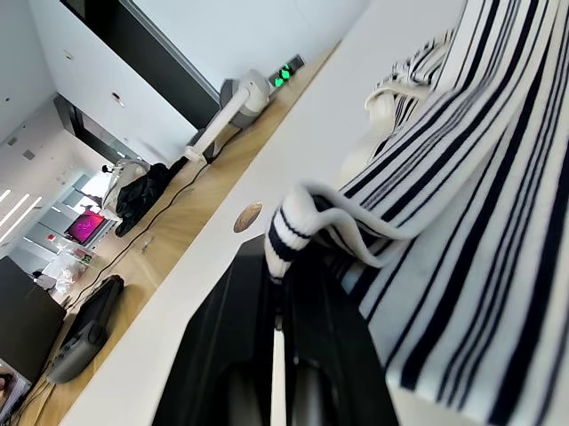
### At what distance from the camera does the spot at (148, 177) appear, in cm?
It's about 114 centimeters away.

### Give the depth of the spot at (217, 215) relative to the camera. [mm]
The spot at (217, 215) sits about 413 millimeters away.

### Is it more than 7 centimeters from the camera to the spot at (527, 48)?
yes

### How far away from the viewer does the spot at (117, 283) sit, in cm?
Close to 53 centimeters.

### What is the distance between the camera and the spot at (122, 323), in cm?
About 42 centimeters.

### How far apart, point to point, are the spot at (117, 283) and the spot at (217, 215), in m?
approx 0.29 meters

